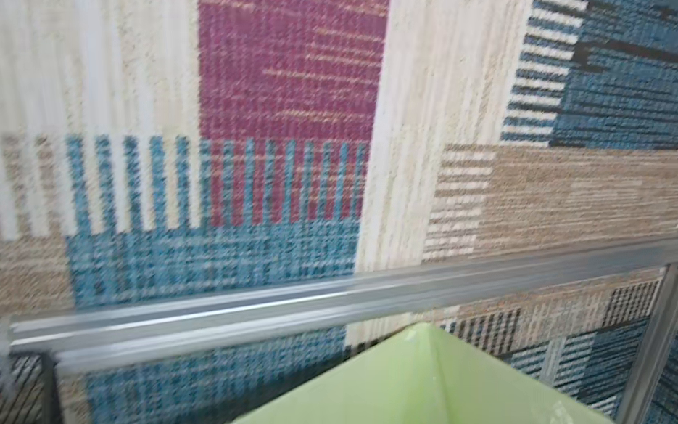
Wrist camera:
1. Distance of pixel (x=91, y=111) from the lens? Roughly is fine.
Around 32 centimeters.
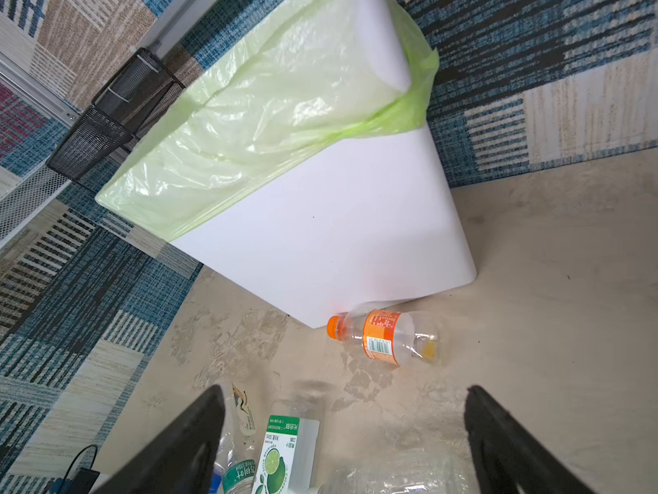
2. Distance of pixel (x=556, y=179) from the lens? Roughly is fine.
Around 35 centimeters.
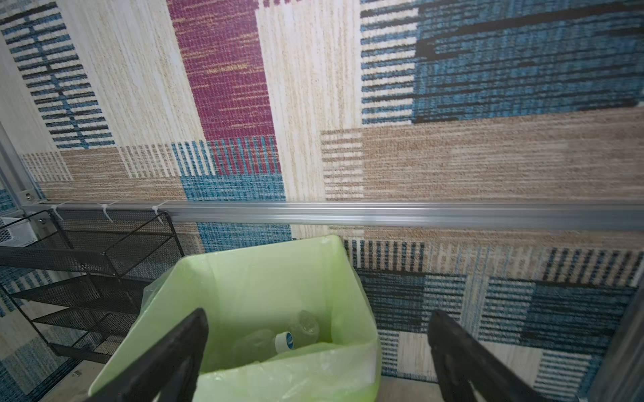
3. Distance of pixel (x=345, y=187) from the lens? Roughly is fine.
Around 39 centimeters.
